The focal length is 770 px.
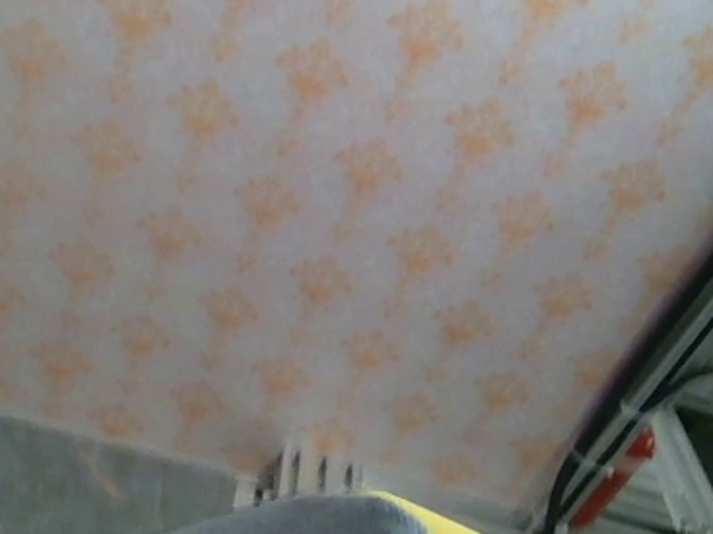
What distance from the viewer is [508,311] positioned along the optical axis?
0.718m

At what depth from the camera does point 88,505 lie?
2.228 ft

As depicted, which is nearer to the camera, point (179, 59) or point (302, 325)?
point (179, 59)

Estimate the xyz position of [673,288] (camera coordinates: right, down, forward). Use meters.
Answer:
(0.288, 0.019, 0.701)

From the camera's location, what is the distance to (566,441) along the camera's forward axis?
0.809 metres

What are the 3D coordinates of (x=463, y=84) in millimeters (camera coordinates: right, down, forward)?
(83, -143, 597)

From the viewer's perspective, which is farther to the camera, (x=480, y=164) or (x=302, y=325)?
(x=302, y=325)

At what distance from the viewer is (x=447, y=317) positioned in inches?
28.43

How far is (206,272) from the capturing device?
2.281 feet

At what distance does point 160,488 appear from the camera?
0.723 meters

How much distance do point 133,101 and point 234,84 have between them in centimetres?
8.4

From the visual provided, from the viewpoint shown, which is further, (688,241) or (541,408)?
(541,408)

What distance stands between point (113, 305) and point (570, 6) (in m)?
0.475

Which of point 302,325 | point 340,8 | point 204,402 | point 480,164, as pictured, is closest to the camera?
point 340,8

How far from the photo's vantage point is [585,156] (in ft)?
2.066

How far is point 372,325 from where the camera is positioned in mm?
727

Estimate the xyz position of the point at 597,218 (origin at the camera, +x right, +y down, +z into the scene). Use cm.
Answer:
(20.7, -4.2, 66.3)

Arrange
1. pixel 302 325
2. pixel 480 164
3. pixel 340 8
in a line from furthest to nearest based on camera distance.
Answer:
pixel 302 325 → pixel 480 164 → pixel 340 8

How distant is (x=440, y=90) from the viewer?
0.600m

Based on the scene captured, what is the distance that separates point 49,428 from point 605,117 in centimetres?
58.0

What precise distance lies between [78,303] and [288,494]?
28.0cm

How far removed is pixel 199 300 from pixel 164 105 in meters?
0.192

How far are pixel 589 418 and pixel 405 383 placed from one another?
19.5 centimetres
